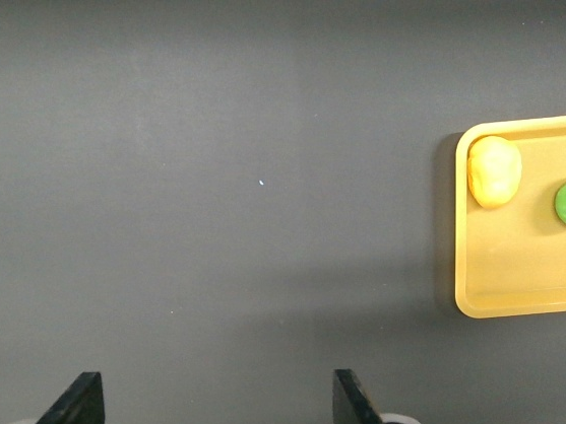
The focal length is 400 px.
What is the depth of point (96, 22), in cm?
50.7
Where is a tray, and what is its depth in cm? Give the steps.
Location: (510, 245)
Opposite edges: (510, 121), (510, 314)
Size in pixels = 314 - 121 = 193 px
True size ≈ 26.2 cm
Depth = focal length * true size / size in pixels = 400 * 26.2 / 193 = 54.3 cm
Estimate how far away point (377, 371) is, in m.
0.588
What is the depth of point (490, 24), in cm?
50.6
